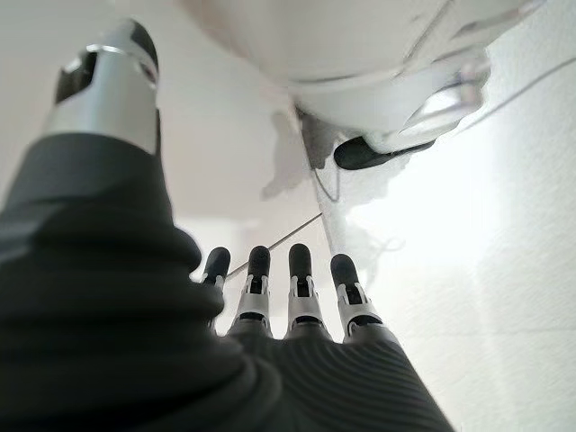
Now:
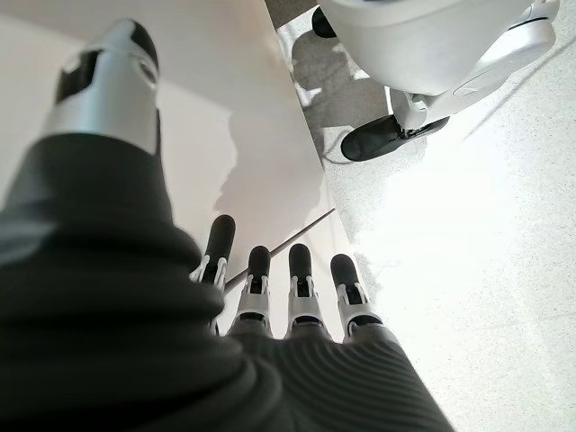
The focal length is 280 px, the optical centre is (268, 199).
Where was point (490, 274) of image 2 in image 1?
[457, 287]
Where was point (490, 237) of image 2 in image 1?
[461, 254]
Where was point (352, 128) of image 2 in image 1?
[344, 139]
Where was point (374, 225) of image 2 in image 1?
[357, 232]
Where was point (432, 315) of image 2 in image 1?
[401, 318]
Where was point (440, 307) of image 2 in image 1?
[409, 312]
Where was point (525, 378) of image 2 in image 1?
[478, 383]
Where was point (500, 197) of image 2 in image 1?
[474, 218]
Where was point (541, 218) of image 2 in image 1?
[510, 241]
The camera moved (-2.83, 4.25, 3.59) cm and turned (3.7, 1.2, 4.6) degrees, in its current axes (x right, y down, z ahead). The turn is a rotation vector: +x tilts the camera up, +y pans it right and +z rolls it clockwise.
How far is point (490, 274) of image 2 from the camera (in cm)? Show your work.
Same point in image 1: (457, 287)
Lens distortion: too large to triangulate
Estimated depth ≈ 51.2 cm
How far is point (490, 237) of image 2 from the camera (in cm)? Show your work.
Same point in image 1: (461, 254)
Lens distortion: too large to triangulate
Estimated depth ≈ 50.4 cm
